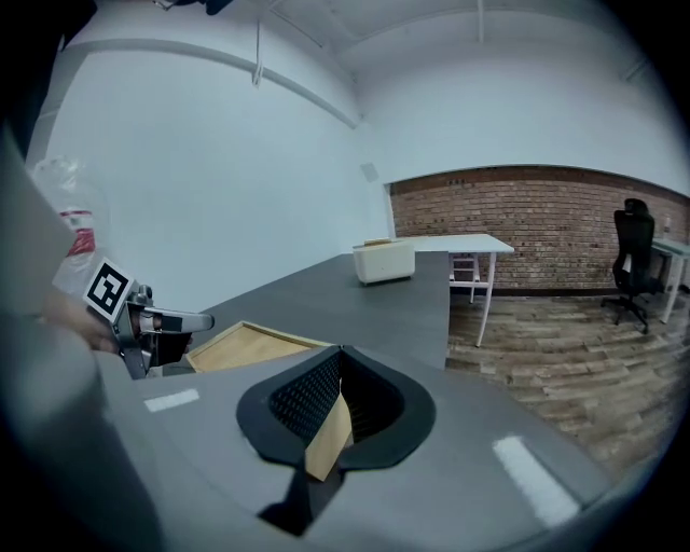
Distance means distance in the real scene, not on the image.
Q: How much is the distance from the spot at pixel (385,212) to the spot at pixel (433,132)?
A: 102 cm
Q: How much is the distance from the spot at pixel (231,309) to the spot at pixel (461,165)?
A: 207 cm
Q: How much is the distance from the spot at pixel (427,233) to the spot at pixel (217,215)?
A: 189 cm
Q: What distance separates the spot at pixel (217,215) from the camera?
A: 57 cm
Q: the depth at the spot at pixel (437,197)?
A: 155 cm
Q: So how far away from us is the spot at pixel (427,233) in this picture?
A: 172 cm
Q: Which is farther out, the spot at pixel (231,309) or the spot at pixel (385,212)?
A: the spot at pixel (385,212)
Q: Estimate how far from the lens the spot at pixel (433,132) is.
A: 122 cm
